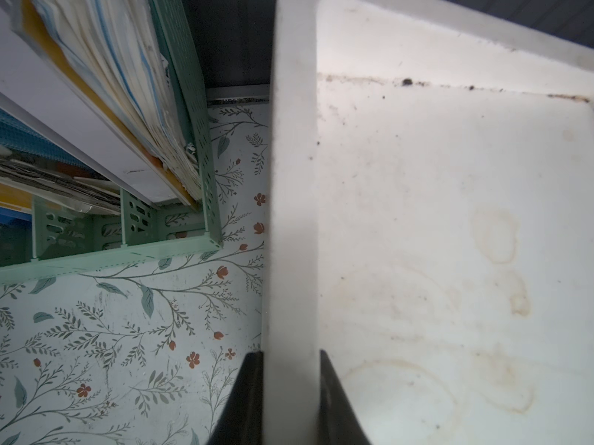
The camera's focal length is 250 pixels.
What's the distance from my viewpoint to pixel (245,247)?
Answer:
Roughly 340 millimetres from the viewpoint.
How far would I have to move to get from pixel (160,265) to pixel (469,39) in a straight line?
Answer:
I get 354 millimetres.
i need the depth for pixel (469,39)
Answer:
Roughly 110 millimetres.
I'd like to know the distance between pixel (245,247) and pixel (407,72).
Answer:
roughly 270 millimetres
